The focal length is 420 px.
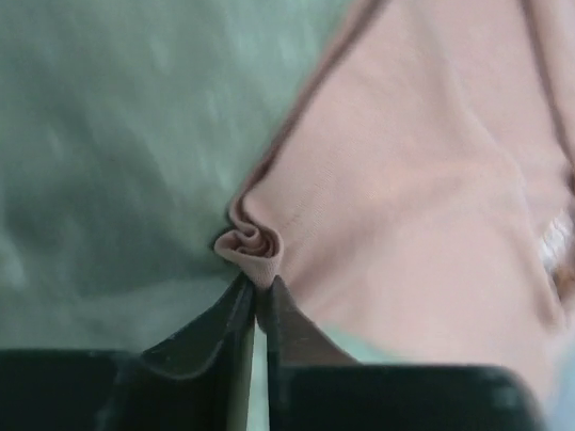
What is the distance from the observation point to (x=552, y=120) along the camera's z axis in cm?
24.5

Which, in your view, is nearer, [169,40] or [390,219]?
[169,40]

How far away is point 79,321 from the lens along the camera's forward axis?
0.12 meters

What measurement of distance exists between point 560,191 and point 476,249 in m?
0.10

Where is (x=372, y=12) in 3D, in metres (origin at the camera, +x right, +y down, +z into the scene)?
(0.029, -0.068, 0.142)

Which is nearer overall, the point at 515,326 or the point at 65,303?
the point at 65,303

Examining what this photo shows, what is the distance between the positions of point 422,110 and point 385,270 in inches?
3.06

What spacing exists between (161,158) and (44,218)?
0.03 m

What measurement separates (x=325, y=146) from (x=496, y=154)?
0.387ft

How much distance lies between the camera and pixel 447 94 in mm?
182

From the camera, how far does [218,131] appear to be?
125 millimetres

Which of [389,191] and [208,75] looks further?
[389,191]

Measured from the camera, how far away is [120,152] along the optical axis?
110 millimetres

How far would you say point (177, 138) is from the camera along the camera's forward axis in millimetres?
118

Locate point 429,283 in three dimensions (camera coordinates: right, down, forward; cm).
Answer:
(8.1, 3.9, 23.9)

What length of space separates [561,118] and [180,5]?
23.5 centimetres

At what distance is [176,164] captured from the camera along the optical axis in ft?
0.40

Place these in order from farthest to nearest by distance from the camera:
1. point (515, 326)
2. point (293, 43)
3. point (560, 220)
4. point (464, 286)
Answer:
point (515, 326) → point (560, 220) → point (464, 286) → point (293, 43)

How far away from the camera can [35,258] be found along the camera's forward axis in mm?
109

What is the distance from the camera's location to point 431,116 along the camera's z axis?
183mm

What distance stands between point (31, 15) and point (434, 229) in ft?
0.63

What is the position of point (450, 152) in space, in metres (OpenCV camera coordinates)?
(0.077, -0.030, 0.201)

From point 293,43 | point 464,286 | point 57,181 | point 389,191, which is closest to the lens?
point 57,181
